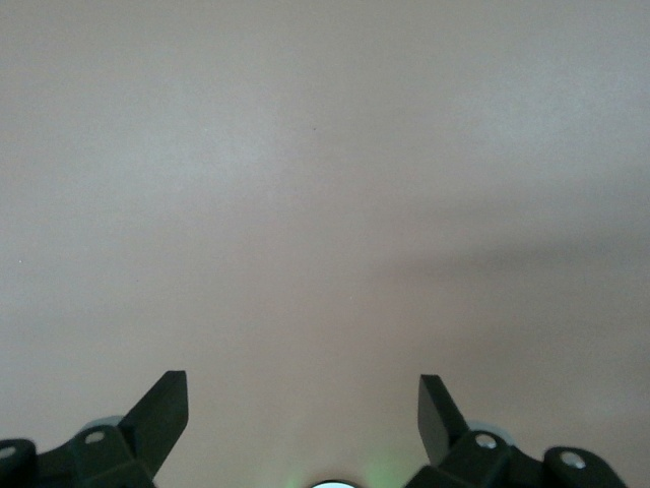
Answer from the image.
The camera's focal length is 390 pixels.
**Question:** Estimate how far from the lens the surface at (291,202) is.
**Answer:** 24.0 in

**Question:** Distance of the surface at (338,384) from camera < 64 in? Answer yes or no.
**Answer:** yes

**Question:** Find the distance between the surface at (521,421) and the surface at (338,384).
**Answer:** 12.5 in

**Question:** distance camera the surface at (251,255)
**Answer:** 24.7 in

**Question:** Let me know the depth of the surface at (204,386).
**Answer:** 26.3 in

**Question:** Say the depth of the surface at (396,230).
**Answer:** 24.2 in

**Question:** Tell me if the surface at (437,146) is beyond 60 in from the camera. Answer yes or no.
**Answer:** no

